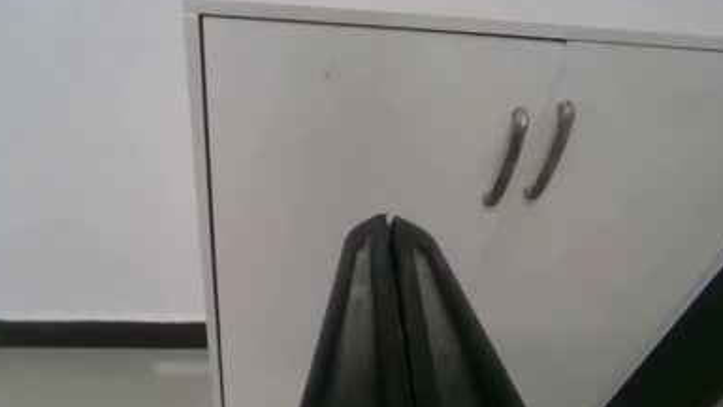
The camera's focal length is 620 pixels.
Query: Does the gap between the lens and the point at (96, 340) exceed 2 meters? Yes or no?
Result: No.
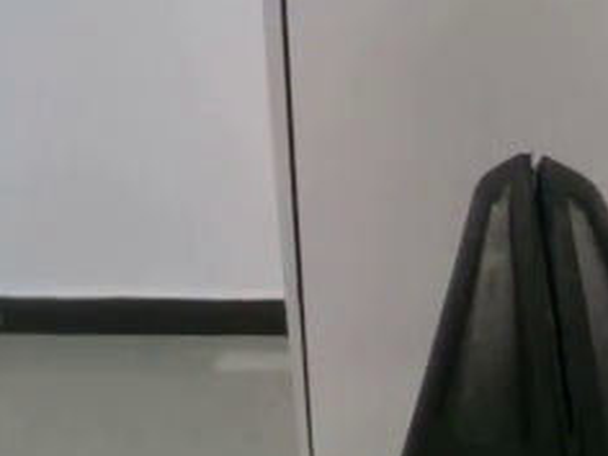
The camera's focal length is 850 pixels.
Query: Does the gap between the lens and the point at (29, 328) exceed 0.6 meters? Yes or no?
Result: Yes.
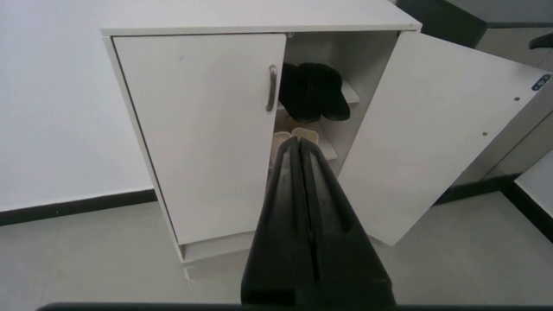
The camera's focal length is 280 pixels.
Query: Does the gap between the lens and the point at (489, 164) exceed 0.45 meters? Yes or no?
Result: Yes.
